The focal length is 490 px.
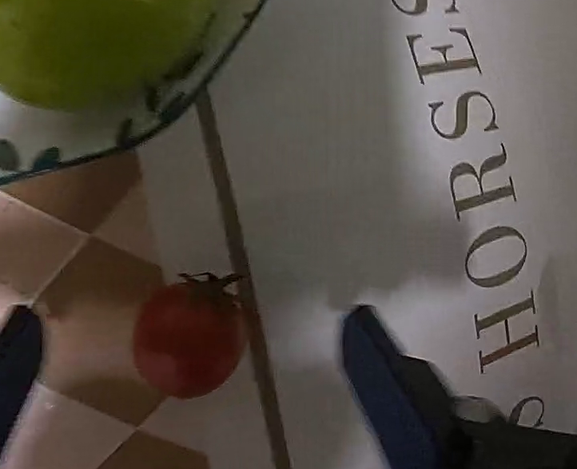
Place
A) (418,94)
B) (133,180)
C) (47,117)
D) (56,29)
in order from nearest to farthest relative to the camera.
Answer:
(56,29)
(47,117)
(133,180)
(418,94)

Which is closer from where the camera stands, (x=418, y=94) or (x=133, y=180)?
(x=133, y=180)

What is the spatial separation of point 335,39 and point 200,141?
0.056 metres

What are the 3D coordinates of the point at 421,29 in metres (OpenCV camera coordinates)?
(0.049, -0.069, 0.156)

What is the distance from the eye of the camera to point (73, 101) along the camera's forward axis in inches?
3.79

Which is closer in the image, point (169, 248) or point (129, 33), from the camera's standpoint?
point (129, 33)

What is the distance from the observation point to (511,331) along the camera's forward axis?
16.1cm

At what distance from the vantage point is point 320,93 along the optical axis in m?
0.147

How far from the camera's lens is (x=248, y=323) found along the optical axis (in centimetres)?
14.0

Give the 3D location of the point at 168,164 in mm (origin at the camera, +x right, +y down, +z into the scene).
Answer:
(-34, -20, 136)

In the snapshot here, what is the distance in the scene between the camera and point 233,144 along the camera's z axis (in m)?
0.140

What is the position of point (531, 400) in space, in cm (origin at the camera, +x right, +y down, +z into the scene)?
(9.5, 6.4, 16.4)

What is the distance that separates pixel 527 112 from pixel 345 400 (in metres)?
0.120

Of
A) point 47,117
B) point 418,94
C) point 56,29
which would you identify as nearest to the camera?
point 56,29

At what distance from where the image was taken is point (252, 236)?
141mm

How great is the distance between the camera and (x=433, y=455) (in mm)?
74

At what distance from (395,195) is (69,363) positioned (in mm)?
110

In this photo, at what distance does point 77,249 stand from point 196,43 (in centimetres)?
6.7

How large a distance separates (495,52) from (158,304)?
0.480 ft

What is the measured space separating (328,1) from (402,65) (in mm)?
32

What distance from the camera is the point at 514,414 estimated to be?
16.2 cm

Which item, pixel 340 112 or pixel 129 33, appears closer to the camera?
pixel 129 33

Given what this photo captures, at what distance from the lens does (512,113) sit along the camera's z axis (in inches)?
6.44
